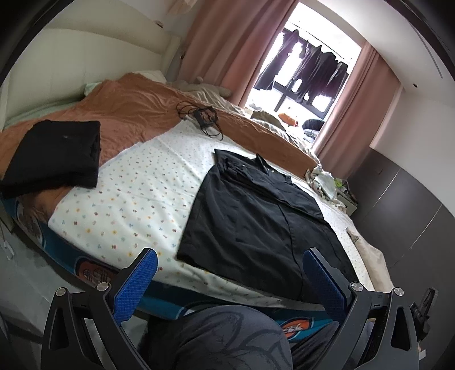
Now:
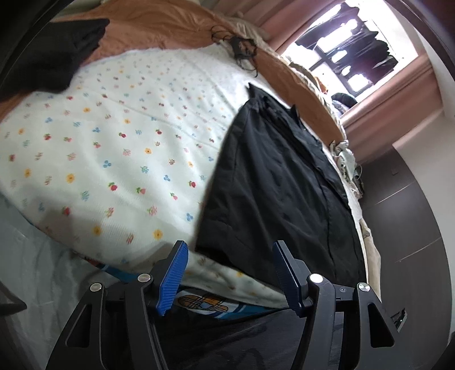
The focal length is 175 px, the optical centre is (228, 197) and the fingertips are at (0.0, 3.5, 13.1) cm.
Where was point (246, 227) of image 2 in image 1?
[205, 246]
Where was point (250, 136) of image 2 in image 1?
[210, 196]
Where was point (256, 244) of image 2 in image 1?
[213, 255]
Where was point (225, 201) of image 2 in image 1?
[189, 234]
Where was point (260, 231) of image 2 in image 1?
[216, 248]
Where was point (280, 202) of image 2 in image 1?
[234, 232]
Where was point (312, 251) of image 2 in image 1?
[267, 259]
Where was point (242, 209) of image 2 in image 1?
[202, 238]
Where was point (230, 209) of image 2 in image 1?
[193, 238]
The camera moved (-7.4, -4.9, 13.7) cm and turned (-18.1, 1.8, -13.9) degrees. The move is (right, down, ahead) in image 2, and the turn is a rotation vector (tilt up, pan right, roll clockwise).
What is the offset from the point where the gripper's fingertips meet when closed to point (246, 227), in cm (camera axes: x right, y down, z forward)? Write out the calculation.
In image 1: (205, 246)
Lens distortion: small
With the camera's turn undone = (205, 246) rotated by (18.1, -1.8, 13.9) degrees = (196, 183)
Disparity in x = 196 - 246 = -50 px
Pixels from centre = 196 - 228 = -32 px
Depth = (focal length * move right - pixels from centre * move ahead) / disparity = (175 * (-7.4) - (-32) * 13.7) / (-50) = (-1295 - (-438.4)) / (-50) = -856.6 / (-50) = 17.1 cm
Right of the camera = (x - centre x) * depth / focal length = (246 - 228) * 17.1 / 175 = 1.8 cm
Down from the camera = (y - centre y) * depth / focal length = (227 - 197) * 17.1 / 175 = 2.9 cm
From the fingertips = (right, down, depth) - fingertips = (1.8, 2.9, 17.1) - (0.0, 3.5, 13.1) = (1.8, -0.6, 4.0) cm
Would closing now pinch that exact spot? no
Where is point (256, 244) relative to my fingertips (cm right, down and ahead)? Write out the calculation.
In image 1: (213, 255)
Lens distortion: too large to triangulate
Depth by eye: about 16.7 cm
Right of the camera = (x - centre x) * depth / focal length = (256 - 228) * 16.7 / 175 = 2.7 cm
Down from the camera = (y - centre y) * depth / focal length = (244 - 197) * 16.7 / 175 = 4.5 cm
From the fingertips = (right, down, depth) - fingertips = (2.7, 4.5, 16.7) - (0.0, 3.5, 13.1) = (2.7, 1.0, 3.6) cm
Would closing now pinch that exact spot? no
